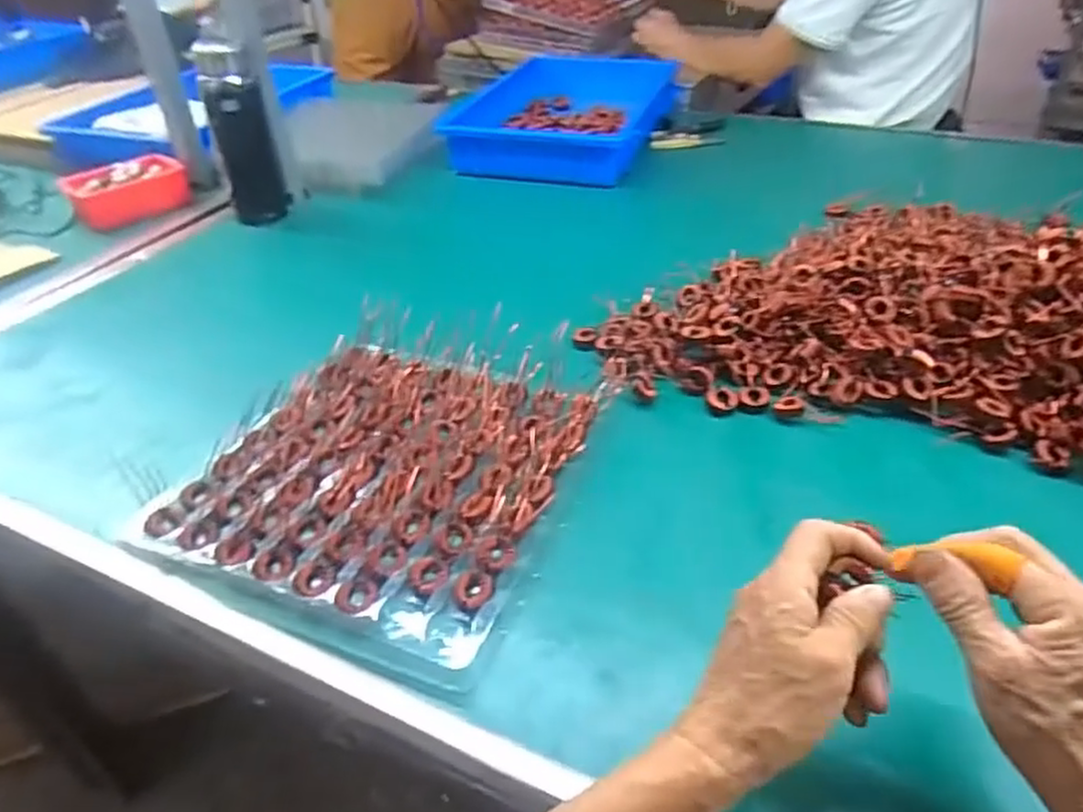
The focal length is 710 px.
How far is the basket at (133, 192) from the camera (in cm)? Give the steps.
Endpoints: (72, 207), (188, 176)
Actual size ≈ 17.3 cm
Size in pixels = √((188 − 72)² + (207 − 176)²) = 120 px
Depth = focal length × actual size / size in pixels = 710 × 17.3 / 120 = 102.4 cm
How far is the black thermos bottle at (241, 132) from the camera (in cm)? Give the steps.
Endpoints: (212, 38), (269, 224)
Actual size ≈ 26.0 cm
Size in pixels = √((269 − 212)² + (224 − 38)²) = 195 px
Depth = focal length × actual size / size in pixels = 710 × 26.0 / 195 = 94.7 cm
